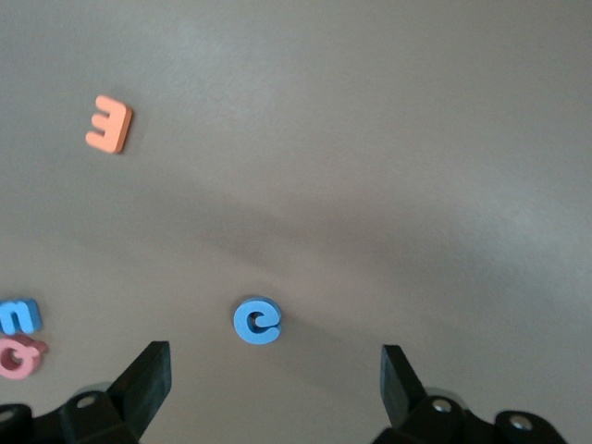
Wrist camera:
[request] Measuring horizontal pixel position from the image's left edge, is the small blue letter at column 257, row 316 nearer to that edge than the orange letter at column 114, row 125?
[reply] No
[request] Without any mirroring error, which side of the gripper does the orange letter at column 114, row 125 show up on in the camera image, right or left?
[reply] Left
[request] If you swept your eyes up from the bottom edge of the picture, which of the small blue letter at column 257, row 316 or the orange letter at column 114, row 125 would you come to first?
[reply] The small blue letter
